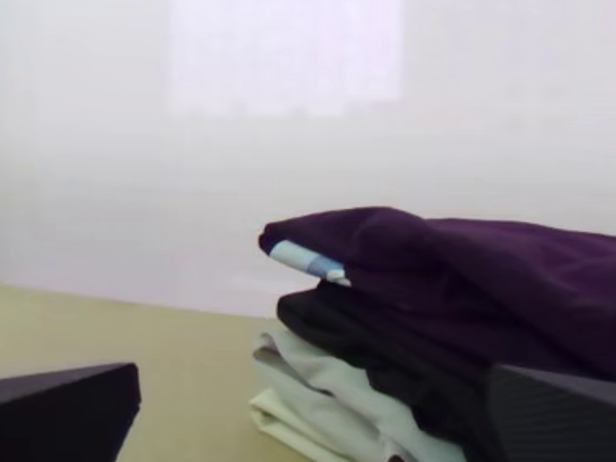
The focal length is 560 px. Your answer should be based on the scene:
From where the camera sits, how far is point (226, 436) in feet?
1.168

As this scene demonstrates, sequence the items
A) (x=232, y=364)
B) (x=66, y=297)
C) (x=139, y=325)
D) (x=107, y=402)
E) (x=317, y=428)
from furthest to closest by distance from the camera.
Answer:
1. (x=66, y=297)
2. (x=139, y=325)
3. (x=232, y=364)
4. (x=317, y=428)
5. (x=107, y=402)

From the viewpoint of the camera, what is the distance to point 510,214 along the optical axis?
64.1cm

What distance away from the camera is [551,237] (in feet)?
1.000

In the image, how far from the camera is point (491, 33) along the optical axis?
1.998ft

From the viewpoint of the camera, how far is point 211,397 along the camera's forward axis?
1.351ft

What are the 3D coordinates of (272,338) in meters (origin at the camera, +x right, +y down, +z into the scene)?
(-0.024, 0.072, 0.371)

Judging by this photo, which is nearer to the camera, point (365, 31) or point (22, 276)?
point (365, 31)

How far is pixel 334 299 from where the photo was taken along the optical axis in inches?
13.33

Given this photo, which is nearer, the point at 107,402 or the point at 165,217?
the point at 107,402

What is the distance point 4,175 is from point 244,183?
0.406 meters

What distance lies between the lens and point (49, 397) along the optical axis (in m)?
0.073

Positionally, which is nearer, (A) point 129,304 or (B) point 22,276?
(A) point 129,304

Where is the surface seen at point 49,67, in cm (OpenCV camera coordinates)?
(-37.8, -23.9, 73.6)

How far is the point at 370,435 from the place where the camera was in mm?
294

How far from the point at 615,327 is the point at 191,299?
24.36 inches

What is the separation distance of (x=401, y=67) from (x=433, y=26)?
6.4 cm

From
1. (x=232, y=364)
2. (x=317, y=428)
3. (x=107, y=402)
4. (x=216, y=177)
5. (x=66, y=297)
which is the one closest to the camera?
(x=107, y=402)

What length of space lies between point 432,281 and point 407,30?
1.459ft

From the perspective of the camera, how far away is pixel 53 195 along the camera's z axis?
770mm

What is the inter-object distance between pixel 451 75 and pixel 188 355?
0.427 metres

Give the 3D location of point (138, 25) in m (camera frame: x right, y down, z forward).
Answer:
(-0.229, -0.277, 0.696)

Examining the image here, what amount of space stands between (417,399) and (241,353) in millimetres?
250
